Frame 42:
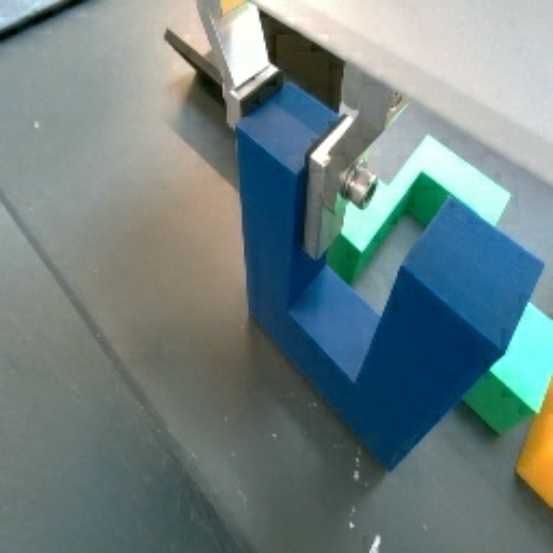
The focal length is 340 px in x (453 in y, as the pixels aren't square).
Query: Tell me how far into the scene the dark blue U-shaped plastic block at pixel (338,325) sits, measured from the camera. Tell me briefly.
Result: I'd estimate 6.3 inches.
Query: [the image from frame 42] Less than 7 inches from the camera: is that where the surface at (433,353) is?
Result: Yes
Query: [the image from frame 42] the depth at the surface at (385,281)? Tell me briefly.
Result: It's about 8.6 inches away.
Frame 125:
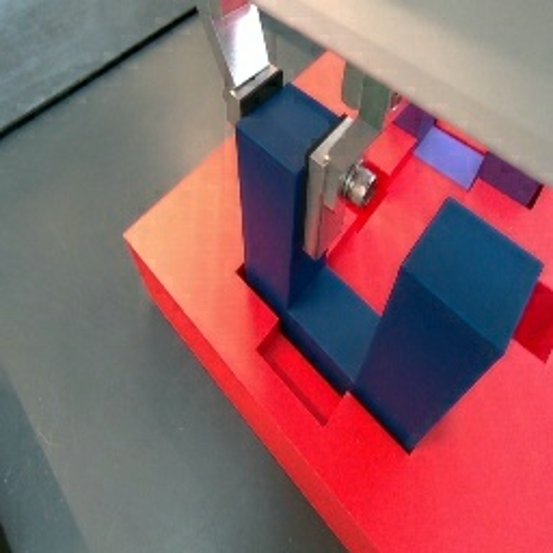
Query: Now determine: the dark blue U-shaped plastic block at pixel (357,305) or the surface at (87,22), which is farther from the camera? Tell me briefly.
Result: That's the surface at (87,22).
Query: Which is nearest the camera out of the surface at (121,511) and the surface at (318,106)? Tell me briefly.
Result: The surface at (318,106), it seems.
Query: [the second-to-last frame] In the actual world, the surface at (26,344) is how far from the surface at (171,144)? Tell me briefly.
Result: Around 6.0 inches.
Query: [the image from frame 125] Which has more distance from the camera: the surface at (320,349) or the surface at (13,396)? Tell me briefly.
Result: The surface at (13,396) sits farther back.
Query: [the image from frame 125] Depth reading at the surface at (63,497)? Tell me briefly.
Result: Roughly 7.2 inches from the viewpoint.
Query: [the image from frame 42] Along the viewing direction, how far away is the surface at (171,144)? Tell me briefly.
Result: It's roughly 10.4 inches from the lens.
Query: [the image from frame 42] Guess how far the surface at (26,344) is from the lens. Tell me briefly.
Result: 6.1 inches or so.
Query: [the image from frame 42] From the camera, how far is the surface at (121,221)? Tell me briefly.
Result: 9.0 inches.
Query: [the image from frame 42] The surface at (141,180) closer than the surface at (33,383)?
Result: No
